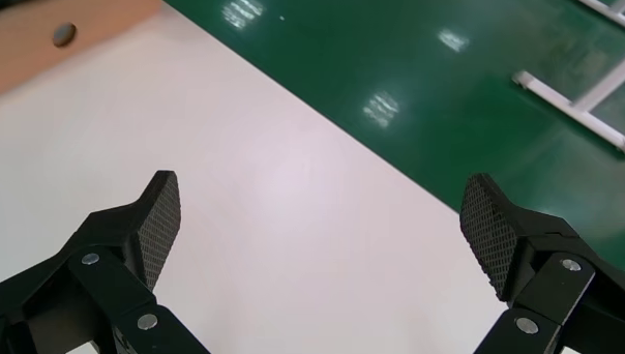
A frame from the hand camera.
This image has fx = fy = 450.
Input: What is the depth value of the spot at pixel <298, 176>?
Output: Maybe 316 millimetres.
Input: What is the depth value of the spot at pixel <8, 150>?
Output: Maybe 262 millimetres.
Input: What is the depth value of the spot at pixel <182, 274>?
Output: Maybe 252 millimetres.
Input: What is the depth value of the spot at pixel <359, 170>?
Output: Maybe 337 millimetres.
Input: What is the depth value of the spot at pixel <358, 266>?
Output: Maybe 288 millimetres.
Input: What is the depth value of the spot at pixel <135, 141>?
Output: Maybe 293 millimetres.
